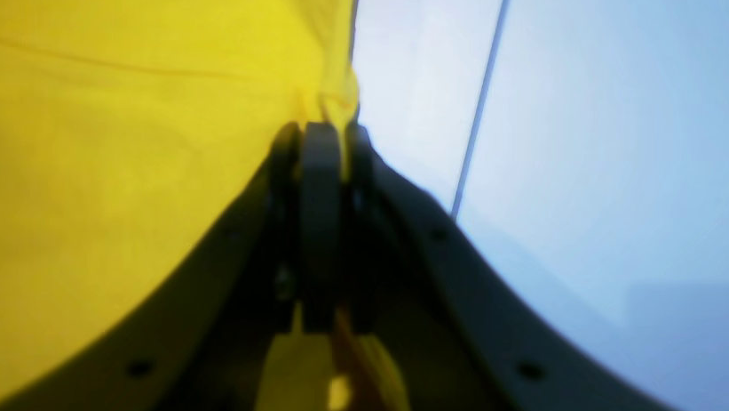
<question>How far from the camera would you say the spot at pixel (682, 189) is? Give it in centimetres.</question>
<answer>The depth is 11.2 cm.</answer>
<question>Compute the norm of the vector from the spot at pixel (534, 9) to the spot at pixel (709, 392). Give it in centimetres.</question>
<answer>Estimated: 9.7 cm.</answer>
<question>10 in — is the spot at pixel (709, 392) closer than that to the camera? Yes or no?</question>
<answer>Yes.</answer>
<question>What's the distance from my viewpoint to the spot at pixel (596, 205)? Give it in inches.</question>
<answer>Depth: 4.5 in.</answer>
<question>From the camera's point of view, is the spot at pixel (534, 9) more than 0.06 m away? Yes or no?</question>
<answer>Yes.</answer>
